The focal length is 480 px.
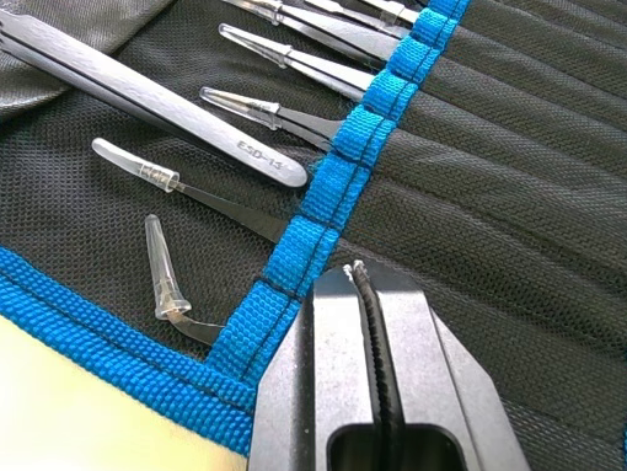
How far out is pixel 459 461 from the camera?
0.180ft

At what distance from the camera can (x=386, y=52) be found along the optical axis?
0.148 m

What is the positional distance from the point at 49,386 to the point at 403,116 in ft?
0.360

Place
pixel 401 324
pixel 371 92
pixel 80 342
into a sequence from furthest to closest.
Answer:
pixel 371 92 → pixel 80 342 → pixel 401 324

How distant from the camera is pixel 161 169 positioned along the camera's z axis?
11.2 cm

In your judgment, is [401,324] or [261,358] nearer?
[401,324]

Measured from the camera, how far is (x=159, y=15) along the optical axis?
0.150 meters

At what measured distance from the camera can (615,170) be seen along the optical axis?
138mm

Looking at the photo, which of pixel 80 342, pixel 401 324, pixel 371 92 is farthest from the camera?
pixel 371 92

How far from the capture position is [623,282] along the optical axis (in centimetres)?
11.1

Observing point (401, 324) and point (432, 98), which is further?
point (432, 98)

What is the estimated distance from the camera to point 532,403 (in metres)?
0.100

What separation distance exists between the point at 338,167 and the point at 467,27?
90mm

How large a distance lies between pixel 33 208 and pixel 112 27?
0.227 ft

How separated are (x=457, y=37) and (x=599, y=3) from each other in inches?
2.85

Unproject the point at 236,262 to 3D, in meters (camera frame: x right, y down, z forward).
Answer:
(-0.017, 0.006, 0.105)

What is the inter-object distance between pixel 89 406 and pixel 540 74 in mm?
164

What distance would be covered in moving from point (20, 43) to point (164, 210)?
57mm

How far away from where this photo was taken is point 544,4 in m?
0.182

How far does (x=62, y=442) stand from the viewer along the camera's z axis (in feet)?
0.306

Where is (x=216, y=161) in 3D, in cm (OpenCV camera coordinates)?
(-2.4, -1.8, 11.7)

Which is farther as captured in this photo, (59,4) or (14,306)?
(59,4)

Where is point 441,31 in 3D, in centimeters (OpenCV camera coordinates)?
(4.2, -6.7, 15.8)
